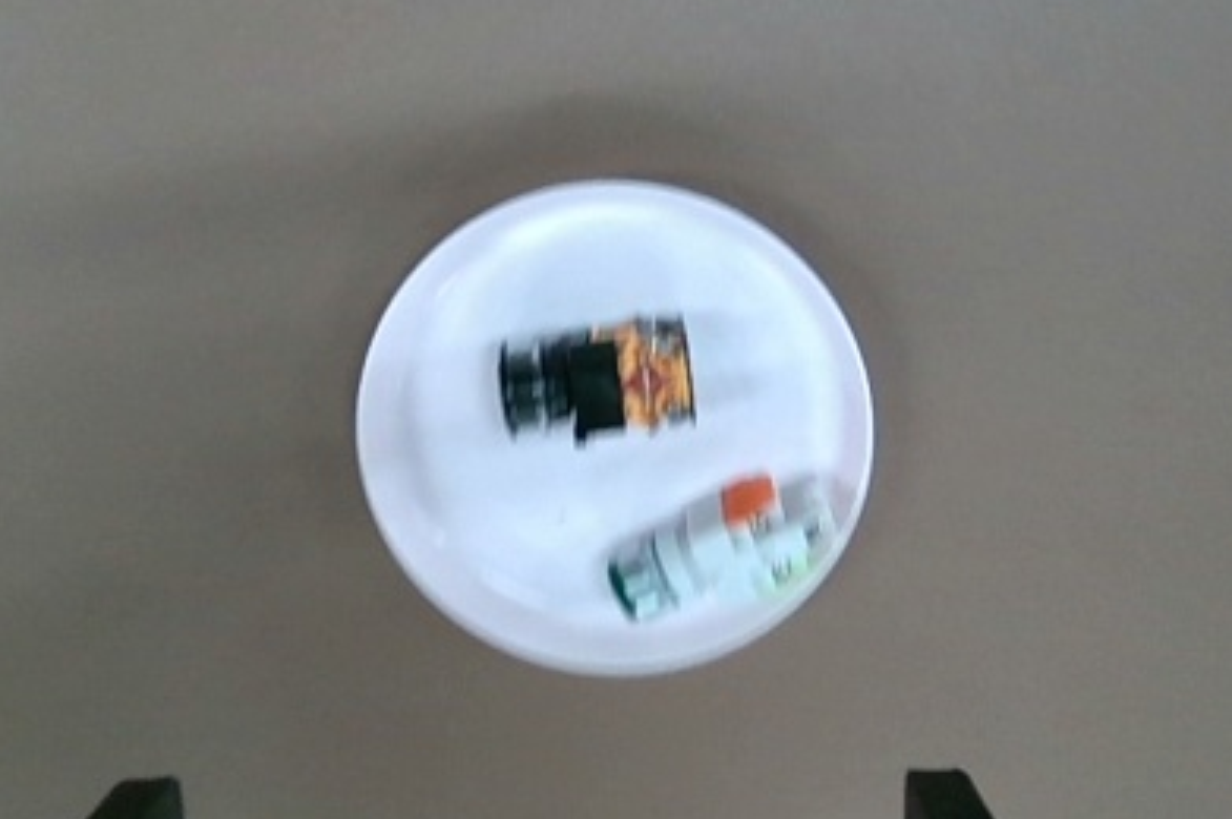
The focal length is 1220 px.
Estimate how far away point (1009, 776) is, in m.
0.488
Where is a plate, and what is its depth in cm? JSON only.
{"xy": [508, 521], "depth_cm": 46.4}
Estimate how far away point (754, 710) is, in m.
0.484
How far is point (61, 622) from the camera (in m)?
0.485
